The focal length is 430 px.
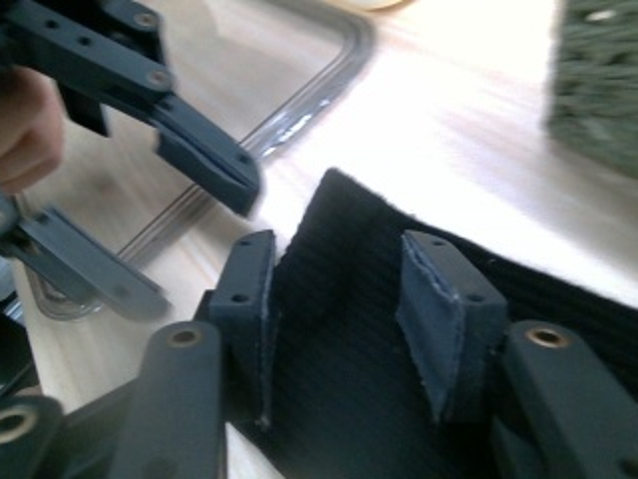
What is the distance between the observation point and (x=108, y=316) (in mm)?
178

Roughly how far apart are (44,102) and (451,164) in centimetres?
15.0

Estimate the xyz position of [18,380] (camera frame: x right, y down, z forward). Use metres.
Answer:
(-0.272, 0.127, 0.378)

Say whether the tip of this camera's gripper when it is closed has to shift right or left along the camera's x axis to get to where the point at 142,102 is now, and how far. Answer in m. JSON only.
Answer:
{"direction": "left", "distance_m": 0.061}

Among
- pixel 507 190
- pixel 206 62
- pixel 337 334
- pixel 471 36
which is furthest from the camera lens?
pixel 206 62

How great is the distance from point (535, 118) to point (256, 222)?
0.11 meters

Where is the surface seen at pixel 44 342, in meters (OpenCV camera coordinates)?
(-0.120, 0.045, 0.183)

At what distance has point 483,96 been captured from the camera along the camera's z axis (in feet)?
0.54

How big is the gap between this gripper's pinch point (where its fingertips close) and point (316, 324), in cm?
2.1

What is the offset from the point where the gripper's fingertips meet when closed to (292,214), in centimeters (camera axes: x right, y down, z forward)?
(-1.5, -1.6, 5.9)

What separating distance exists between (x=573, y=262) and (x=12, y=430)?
134 mm

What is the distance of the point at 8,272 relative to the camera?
1225 mm

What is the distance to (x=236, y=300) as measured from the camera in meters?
0.07

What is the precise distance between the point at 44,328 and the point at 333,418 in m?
0.15

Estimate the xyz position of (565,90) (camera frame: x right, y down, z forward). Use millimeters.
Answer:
(71, -43, 127)

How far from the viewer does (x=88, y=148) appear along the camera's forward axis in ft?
0.81

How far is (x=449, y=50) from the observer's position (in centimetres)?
18.4

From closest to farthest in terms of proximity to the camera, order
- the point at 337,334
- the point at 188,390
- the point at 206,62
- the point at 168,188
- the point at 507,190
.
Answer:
the point at 188,390, the point at 337,334, the point at 507,190, the point at 168,188, the point at 206,62

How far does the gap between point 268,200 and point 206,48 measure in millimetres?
132

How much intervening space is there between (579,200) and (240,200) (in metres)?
0.10

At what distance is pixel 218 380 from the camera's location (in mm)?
55

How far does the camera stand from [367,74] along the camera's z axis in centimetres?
19.4

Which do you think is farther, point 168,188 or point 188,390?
point 168,188

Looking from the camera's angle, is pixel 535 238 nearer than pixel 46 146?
Yes

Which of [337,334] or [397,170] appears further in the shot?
[397,170]

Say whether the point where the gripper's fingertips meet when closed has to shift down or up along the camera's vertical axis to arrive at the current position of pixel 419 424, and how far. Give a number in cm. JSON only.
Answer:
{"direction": "down", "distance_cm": 3.4}

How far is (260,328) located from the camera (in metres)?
0.07
